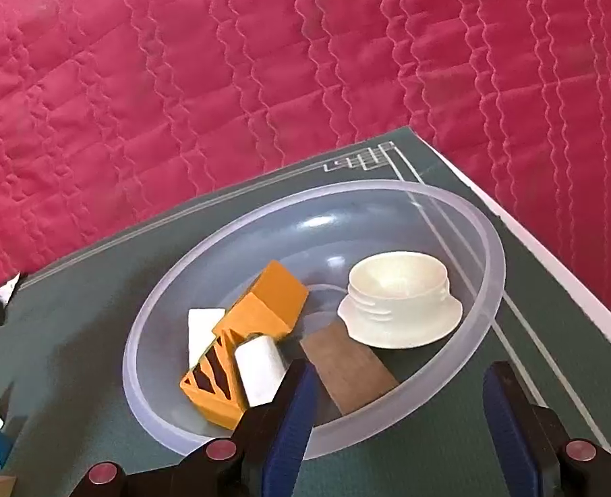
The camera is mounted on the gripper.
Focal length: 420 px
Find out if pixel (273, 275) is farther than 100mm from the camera yes
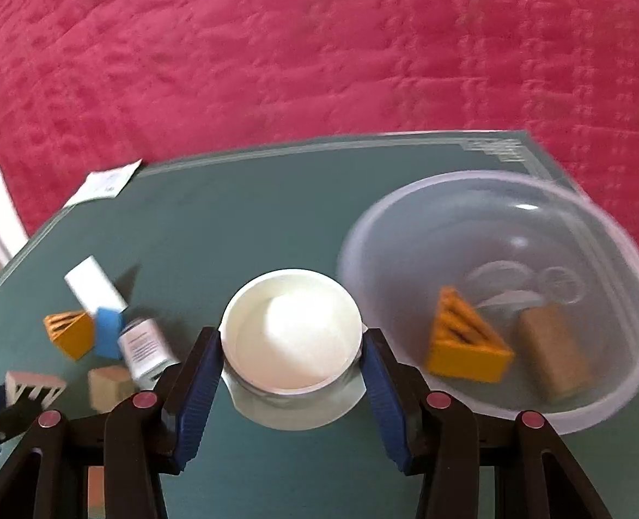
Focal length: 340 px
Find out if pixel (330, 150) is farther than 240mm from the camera yes
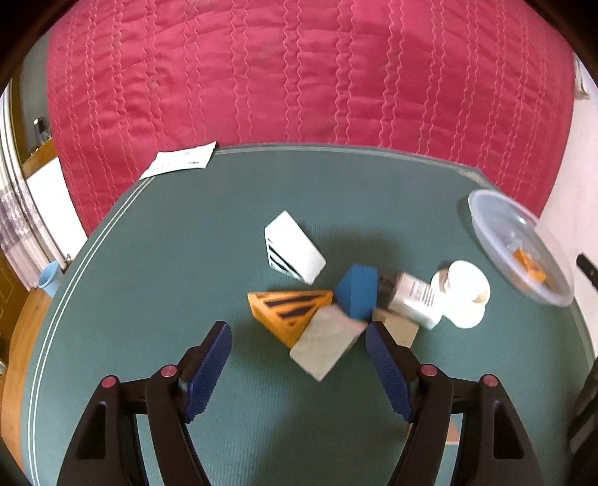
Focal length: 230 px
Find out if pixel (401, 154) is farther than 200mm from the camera yes
